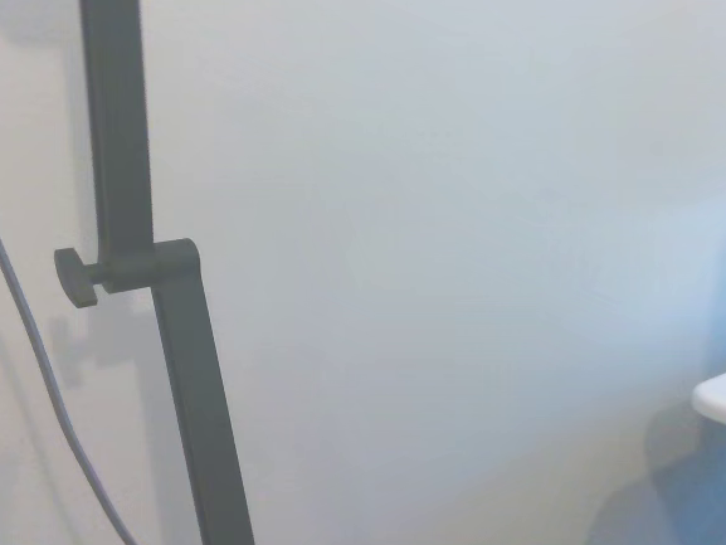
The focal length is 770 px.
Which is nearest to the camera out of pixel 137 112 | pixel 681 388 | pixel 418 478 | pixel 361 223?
pixel 137 112

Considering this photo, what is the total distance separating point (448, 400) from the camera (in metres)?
0.76

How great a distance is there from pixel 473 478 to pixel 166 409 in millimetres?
361

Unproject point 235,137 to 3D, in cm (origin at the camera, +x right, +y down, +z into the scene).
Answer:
(-9.2, -9.8, 56.4)

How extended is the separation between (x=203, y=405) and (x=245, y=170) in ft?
0.63

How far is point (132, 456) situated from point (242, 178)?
0.22 m

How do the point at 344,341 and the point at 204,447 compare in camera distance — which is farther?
the point at 344,341

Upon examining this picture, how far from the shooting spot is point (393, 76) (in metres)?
0.64

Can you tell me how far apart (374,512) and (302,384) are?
166 mm

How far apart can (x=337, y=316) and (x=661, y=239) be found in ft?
1.54

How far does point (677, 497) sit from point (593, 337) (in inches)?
13.97

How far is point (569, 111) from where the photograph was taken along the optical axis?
776mm

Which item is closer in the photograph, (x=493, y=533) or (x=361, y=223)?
(x=361, y=223)

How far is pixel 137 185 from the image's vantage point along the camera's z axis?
42.6cm

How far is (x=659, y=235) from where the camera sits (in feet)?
3.02

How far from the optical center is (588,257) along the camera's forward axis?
2.774 ft

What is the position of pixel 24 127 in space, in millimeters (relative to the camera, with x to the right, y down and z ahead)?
(-208, -89, 483)

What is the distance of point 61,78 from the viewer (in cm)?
49.0

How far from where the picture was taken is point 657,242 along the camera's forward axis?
922 mm

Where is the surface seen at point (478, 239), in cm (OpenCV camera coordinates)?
(11.0, -3.1, 73.7)

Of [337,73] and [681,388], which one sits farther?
[681,388]

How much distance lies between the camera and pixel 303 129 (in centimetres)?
59.5

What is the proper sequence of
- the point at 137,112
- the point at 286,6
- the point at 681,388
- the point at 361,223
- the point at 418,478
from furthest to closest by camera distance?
the point at 681,388 > the point at 418,478 > the point at 361,223 > the point at 286,6 > the point at 137,112
